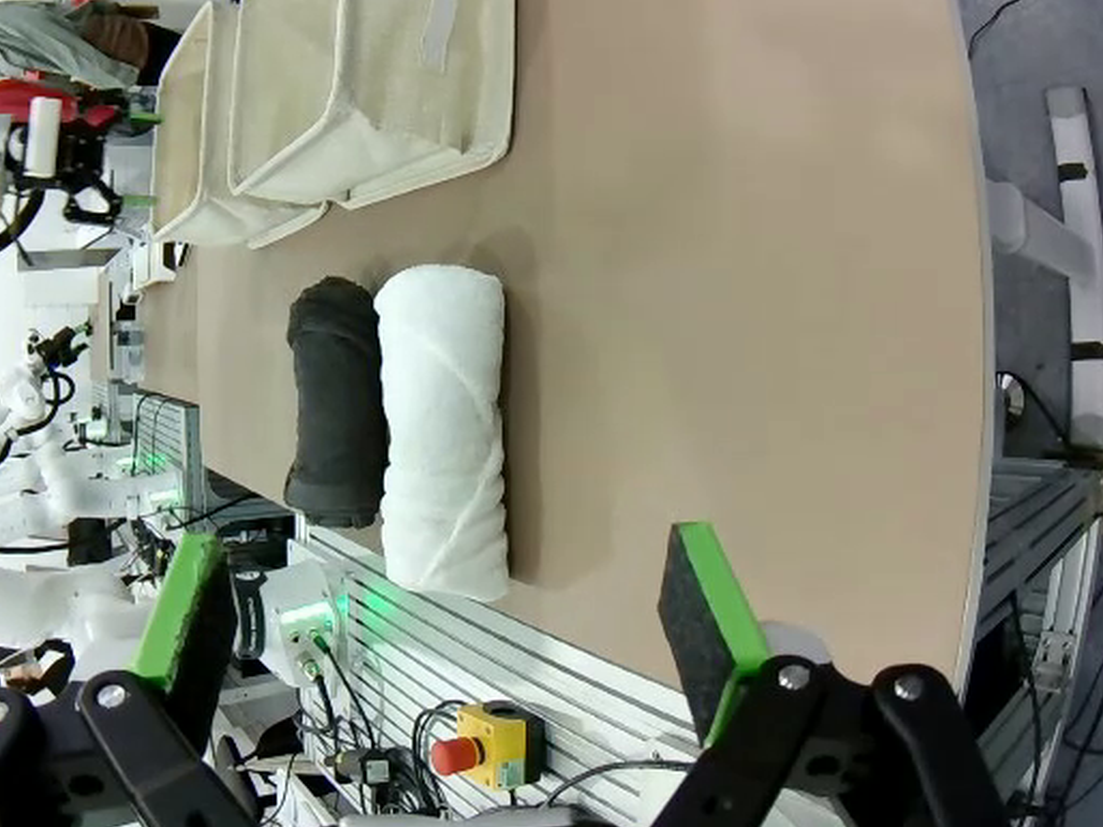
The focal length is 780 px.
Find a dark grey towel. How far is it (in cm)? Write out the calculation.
Location: (333, 404)
Edge pixels: (334, 527), (340, 278)
Span in pixels = sqrt((340 - 334)^2 + (527 - 278)^2) = 249 px
Actual span: about 21.0 cm
Distance = focal length * actual span / span in pixels = 780 * 21.0 / 249 = 65.8 cm
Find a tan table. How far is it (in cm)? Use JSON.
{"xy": [737, 252], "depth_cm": 36.0}
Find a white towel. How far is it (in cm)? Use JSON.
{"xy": [447, 434], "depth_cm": 47.6}
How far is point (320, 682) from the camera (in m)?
1.07
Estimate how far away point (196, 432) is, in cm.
212.9
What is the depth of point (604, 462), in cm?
43.9
